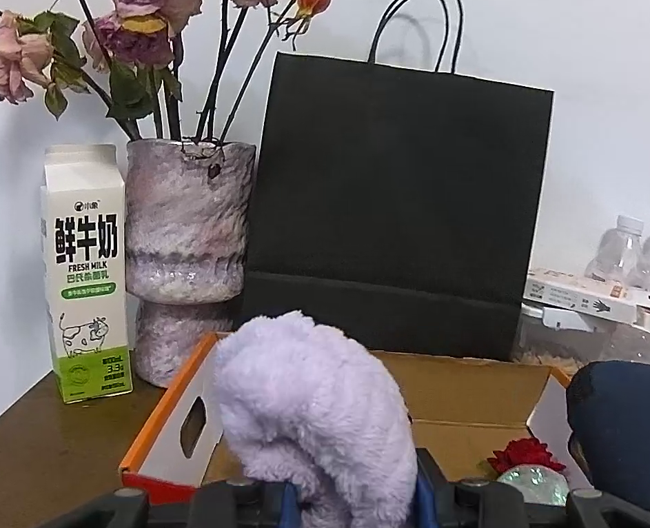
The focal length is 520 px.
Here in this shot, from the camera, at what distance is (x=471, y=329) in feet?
1.473

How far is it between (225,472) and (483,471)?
20.9 centimetres

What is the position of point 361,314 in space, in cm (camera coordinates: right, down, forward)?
(3.2, 4.5, 45.5)

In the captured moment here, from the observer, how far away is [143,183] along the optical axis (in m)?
0.430

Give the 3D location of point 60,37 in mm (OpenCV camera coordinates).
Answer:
(-246, -218, 401)

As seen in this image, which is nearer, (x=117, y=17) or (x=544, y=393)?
(x=117, y=17)

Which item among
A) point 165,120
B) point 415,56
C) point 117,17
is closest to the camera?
point 117,17

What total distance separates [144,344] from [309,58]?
0.308 m

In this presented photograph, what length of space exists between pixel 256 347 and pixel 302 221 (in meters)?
0.333

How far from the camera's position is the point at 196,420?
1.163ft

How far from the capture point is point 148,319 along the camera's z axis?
472 millimetres

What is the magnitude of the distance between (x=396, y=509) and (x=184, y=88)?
52.4cm

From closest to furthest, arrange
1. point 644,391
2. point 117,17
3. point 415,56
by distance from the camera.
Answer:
point 644,391 → point 117,17 → point 415,56

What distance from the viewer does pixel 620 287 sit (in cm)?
46.8

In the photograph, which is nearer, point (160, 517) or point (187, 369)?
point (160, 517)

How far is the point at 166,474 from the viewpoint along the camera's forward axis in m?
0.282

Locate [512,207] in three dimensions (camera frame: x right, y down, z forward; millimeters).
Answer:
(161, -52, 425)

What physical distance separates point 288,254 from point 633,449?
34.8 cm

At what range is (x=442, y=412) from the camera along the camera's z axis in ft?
1.497

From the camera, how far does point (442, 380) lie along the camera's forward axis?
449mm

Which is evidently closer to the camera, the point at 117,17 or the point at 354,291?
the point at 117,17

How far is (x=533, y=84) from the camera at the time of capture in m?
0.515

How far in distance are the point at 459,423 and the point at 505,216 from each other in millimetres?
198
